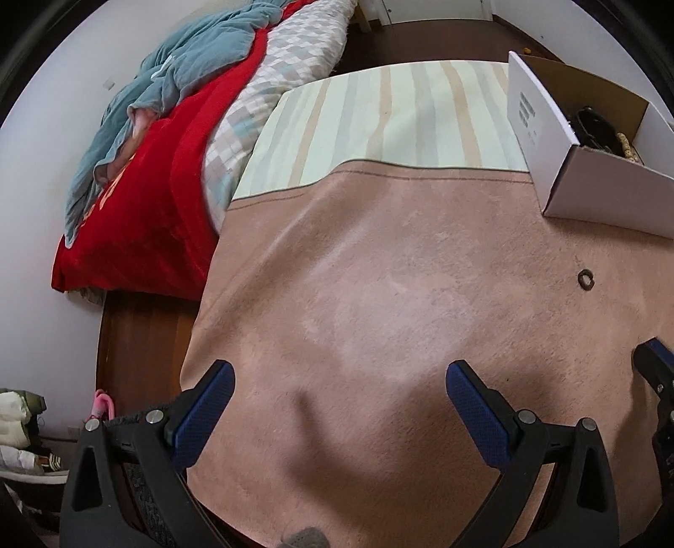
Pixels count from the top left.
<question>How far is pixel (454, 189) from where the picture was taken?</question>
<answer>0.163 meters.</answer>
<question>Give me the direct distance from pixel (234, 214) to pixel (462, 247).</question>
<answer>0.209 meters.</answer>
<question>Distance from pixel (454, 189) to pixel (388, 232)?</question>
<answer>0.060 meters.</answer>
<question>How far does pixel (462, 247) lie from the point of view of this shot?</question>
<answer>0.150 meters.</answer>
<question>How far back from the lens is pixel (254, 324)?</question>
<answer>0.185 meters.</answer>
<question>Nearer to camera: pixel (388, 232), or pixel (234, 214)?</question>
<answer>Pixel (388, 232).</answer>
